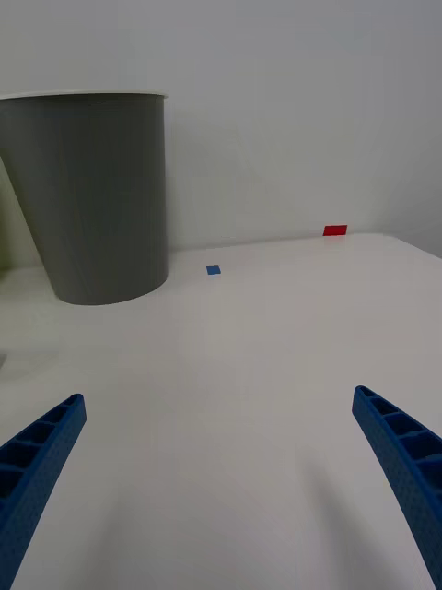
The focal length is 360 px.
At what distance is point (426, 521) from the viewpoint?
9.1 centimetres

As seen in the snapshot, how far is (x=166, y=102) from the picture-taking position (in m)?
0.53

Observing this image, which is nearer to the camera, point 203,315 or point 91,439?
point 91,439

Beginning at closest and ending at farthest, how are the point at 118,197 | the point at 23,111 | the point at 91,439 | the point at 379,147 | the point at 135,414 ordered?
the point at 91,439 → the point at 135,414 → the point at 23,111 → the point at 118,197 → the point at 379,147

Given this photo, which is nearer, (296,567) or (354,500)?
(296,567)

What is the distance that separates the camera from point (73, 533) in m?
0.19

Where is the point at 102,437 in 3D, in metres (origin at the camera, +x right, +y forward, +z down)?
(-0.082, 0.252, 0.099)

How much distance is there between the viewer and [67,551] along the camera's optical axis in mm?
184

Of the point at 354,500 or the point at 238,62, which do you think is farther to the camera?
the point at 238,62

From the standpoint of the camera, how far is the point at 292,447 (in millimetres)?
236

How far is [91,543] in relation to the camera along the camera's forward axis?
0.19m

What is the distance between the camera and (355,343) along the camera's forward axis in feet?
1.13

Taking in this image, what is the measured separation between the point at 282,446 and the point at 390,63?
23.46 inches

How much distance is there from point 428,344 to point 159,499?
273mm

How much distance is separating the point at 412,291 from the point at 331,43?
38.3cm

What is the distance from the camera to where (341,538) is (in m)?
0.18

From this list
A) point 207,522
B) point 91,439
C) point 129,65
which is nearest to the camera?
point 207,522

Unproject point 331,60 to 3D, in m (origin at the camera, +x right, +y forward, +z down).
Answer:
(0.166, 0.535, -0.352)

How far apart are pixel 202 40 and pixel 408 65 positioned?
322 mm

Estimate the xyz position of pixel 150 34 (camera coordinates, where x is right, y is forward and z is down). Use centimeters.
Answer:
(-9.4, 48.7, -35.6)

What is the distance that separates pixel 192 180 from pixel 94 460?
1.507 feet

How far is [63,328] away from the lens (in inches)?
15.69

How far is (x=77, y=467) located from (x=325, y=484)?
0.15 metres
